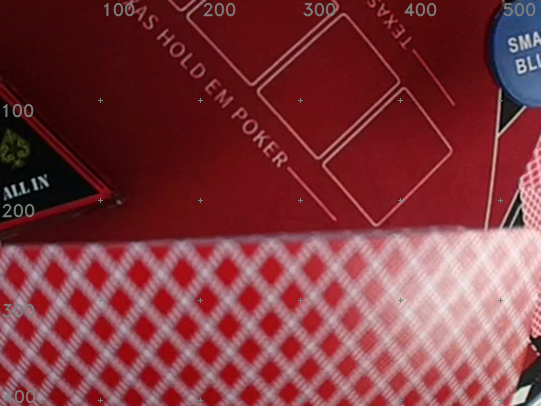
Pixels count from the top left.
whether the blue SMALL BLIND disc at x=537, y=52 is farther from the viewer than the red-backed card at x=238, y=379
yes
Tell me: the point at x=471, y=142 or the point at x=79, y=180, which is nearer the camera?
Looks like the point at x=79, y=180.
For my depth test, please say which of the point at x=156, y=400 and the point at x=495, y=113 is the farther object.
It's the point at x=495, y=113.
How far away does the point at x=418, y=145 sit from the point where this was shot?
Roughly 19.5 centimetres from the viewpoint.
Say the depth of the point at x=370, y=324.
Depth: 4.7 centimetres.
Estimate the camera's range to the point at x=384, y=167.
I'd estimate 19.5 centimetres.
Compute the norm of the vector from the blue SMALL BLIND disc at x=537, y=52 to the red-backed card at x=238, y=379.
Looks like 20.6 centimetres.
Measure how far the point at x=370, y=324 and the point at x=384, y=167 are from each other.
Around 15.4 centimetres.
